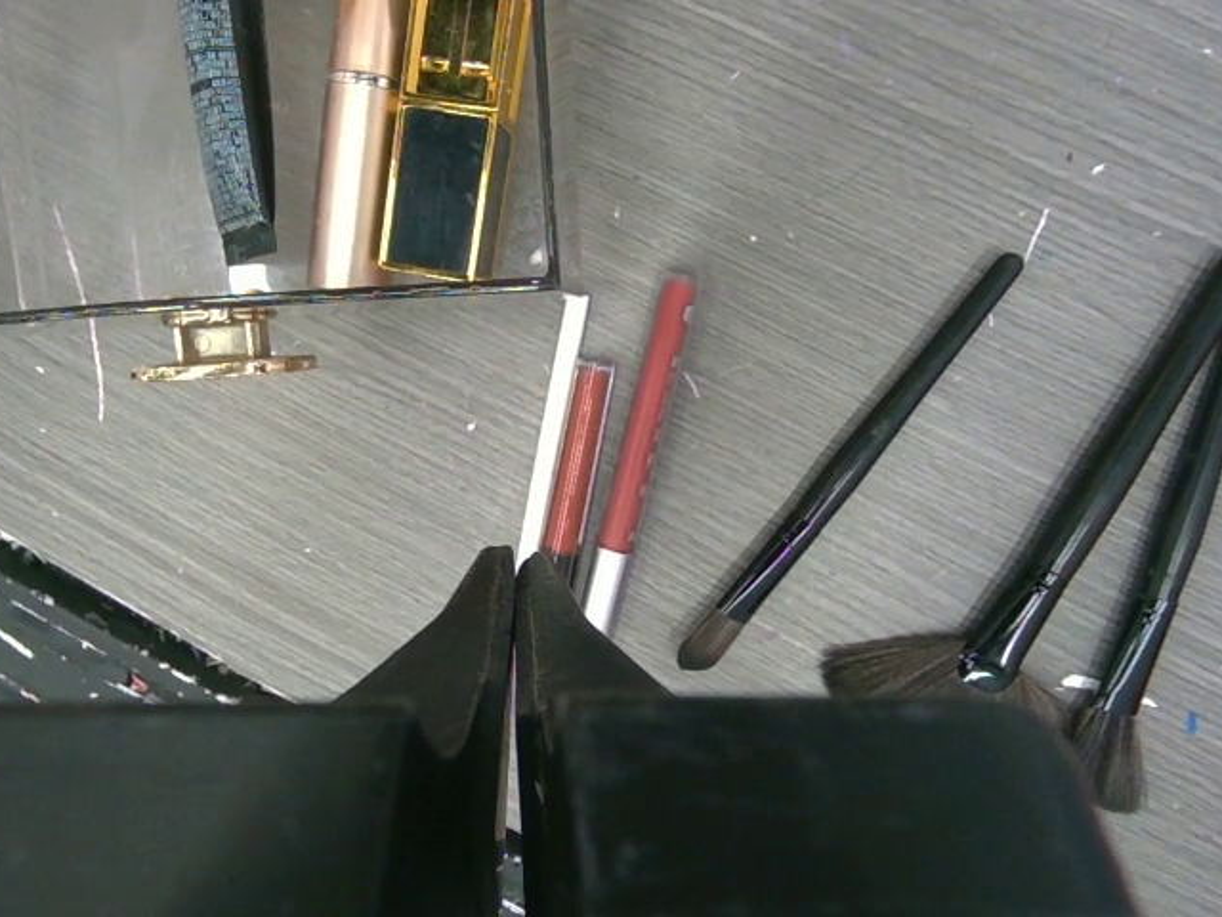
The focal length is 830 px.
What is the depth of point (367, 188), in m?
0.187
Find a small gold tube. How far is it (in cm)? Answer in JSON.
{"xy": [445, 39], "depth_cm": 17.8}
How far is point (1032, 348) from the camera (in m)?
0.258
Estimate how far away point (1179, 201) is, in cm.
24.6
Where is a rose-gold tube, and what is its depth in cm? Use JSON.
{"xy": [361, 90], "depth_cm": 18.4}
